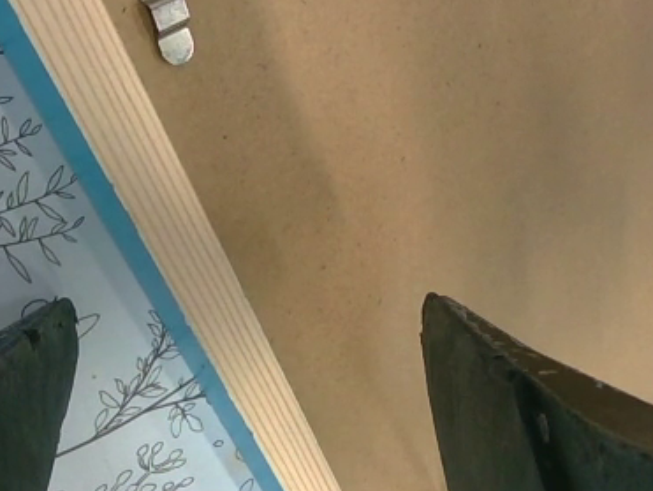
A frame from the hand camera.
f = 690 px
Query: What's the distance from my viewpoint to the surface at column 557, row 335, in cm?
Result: It's 28.1 cm away.
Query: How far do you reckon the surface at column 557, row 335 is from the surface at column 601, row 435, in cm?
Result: It comes to 21.1 cm.
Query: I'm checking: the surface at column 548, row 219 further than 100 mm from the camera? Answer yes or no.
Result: yes
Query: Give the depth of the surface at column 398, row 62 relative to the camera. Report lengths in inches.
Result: Its depth is about 7.1 in.
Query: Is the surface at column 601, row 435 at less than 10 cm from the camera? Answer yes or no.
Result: yes
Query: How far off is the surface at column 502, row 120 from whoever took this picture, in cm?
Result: Somewhere near 21.7 cm.
